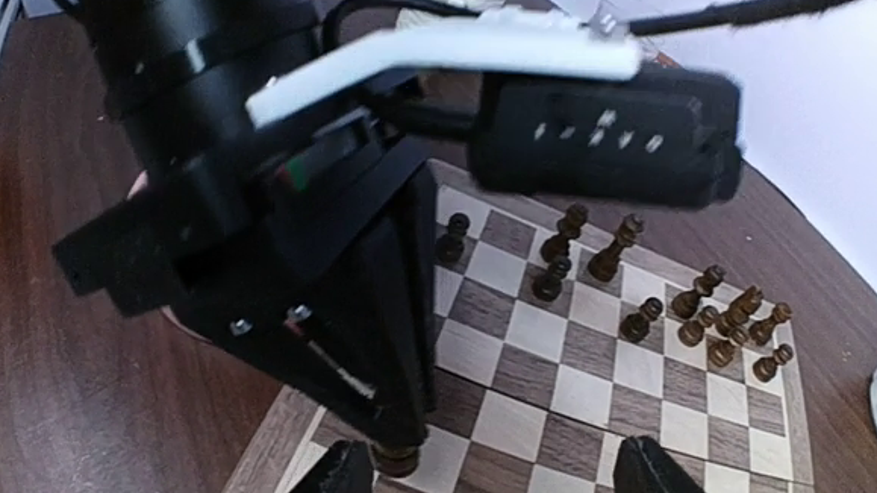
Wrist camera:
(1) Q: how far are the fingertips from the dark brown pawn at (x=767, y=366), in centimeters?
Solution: The dark brown pawn at (x=767, y=366) is 25.4 centimeters away.
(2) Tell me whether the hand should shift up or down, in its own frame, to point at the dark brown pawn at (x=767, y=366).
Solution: In the end effector's frame, the vertical direction toward the dark brown pawn at (x=767, y=366) is down.
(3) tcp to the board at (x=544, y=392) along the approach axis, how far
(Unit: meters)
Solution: About 0.113 meters, forward only.
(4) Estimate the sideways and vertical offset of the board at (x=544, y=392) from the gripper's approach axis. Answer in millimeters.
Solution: To center the board at (x=544, y=392) on the tool axis, the gripper moves 26 millimeters right and 94 millimeters down.
